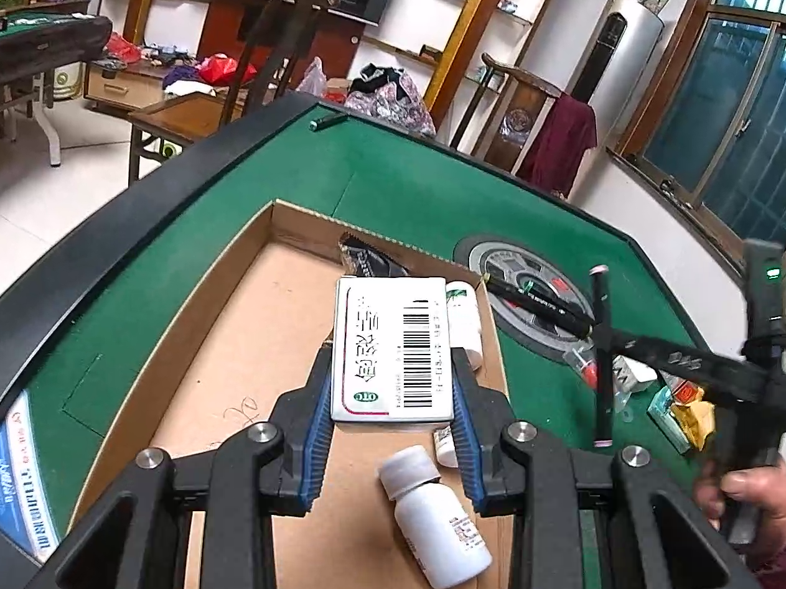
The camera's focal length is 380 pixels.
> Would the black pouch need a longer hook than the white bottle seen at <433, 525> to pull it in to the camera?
yes
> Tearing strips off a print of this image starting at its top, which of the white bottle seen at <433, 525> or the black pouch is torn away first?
the black pouch
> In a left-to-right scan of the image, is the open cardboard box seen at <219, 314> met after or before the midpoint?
before
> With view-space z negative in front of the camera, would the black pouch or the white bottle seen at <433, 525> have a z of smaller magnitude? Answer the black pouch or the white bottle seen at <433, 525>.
the white bottle
